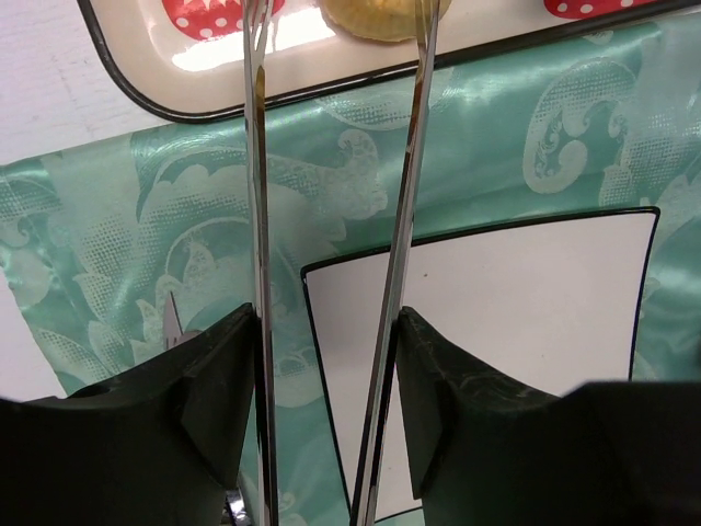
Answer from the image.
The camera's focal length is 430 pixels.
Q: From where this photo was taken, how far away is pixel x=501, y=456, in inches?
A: It's 2.0 inches away.
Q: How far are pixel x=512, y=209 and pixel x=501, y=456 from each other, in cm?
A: Roughly 23.4 centimeters in a straight line.
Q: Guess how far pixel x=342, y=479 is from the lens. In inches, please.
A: Close to 12.3 inches.
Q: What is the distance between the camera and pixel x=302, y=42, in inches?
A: I'd say 8.7 inches.
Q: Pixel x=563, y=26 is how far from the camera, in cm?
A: That's 22.2 centimeters.
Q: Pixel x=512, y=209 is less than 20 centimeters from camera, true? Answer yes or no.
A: No.
